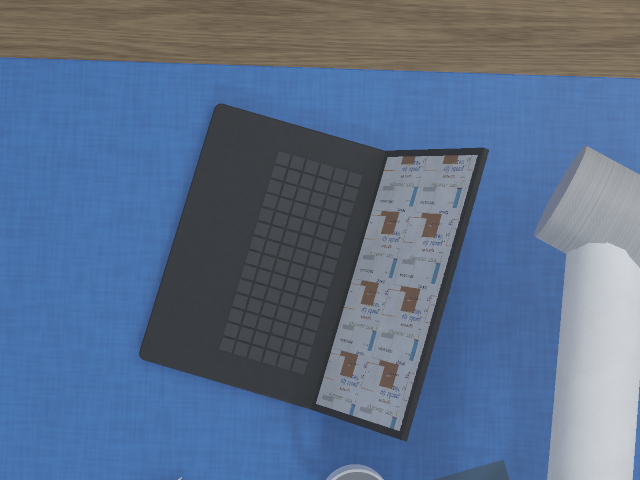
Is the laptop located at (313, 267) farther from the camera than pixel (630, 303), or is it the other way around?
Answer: The laptop located at (313, 267)
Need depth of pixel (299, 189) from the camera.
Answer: 1.61 m
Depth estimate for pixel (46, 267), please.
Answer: 1.61 m
